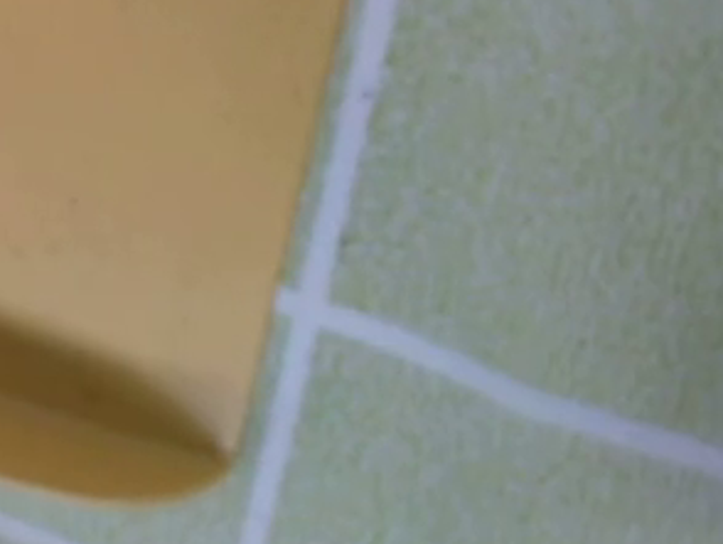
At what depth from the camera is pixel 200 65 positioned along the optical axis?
137 millimetres

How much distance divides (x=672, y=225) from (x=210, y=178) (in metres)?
0.042

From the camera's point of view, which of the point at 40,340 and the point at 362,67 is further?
the point at 40,340

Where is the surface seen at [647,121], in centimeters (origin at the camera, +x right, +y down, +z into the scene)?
(2.3, -1.2, 12.6)

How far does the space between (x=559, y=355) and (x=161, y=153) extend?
0.137 ft

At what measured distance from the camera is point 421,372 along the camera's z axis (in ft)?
0.462

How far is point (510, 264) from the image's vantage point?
0.134m

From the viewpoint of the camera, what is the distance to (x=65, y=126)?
145 mm

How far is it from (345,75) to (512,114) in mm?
15

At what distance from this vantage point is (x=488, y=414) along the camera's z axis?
140 mm

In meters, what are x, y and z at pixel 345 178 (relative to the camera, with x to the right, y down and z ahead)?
(-0.001, -0.008, 0.137)

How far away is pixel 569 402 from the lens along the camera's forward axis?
0.137 metres

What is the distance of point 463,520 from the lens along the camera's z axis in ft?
0.474

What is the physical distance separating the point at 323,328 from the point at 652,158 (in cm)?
3.5

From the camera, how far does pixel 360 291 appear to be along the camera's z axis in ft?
0.459

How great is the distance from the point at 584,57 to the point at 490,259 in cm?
1.9

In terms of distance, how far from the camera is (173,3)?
13.6 centimetres

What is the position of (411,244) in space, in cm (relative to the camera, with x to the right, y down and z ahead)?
(0.5, -0.2, 13.6)
